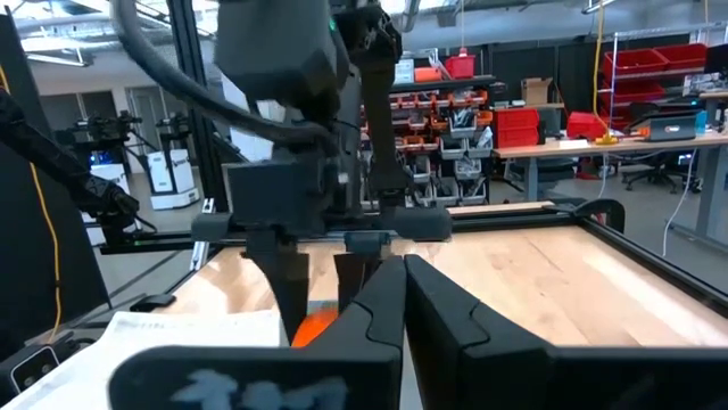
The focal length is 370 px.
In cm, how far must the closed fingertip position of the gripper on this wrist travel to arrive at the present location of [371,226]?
13.4

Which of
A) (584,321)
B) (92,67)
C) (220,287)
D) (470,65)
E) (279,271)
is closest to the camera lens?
(279,271)

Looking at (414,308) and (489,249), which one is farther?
(489,249)

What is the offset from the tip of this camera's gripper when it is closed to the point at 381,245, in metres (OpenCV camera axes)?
(-0.001, 0.006, 0.121)

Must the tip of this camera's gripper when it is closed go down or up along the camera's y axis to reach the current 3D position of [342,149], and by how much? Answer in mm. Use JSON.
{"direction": "up", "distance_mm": 54}

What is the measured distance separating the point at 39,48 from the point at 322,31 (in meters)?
5.748

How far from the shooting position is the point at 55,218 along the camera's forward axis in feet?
6.179

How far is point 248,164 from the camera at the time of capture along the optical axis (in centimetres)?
20.0

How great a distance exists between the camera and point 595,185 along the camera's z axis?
3.437 meters

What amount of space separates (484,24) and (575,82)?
1349mm

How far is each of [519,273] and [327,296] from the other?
0.280 metres

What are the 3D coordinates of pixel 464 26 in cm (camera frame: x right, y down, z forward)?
(117.6, -213.2, 434.8)

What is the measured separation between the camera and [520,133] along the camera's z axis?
2.201 m

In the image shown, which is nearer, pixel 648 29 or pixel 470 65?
pixel 470 65

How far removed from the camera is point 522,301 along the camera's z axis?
18.18 inches

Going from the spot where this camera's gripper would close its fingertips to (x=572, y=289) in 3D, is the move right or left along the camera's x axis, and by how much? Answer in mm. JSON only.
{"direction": "right", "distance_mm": 258}

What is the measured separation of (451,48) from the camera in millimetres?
4420

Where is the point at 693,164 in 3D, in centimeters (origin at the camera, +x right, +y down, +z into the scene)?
(272.5, -34.6, 302.5)

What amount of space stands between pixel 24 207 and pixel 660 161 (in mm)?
4961

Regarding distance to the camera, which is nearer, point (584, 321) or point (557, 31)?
point (584, 321)

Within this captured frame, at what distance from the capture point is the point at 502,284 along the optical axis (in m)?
0.508

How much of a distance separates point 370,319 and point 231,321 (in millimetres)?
437

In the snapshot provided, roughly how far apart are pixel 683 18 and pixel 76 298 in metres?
5.697

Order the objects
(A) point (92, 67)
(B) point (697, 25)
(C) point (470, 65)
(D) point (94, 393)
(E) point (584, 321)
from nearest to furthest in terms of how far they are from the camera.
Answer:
(D) point (94, 393) → (E) point (584, 321) → (C) point (470, 65) → (B) point (697, 25) → (A) point (92, 67)

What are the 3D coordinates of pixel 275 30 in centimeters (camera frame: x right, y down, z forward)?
(-4.3, -8.4, 17.5)

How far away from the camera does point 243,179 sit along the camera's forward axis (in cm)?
20.2

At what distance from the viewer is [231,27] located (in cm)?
17.7
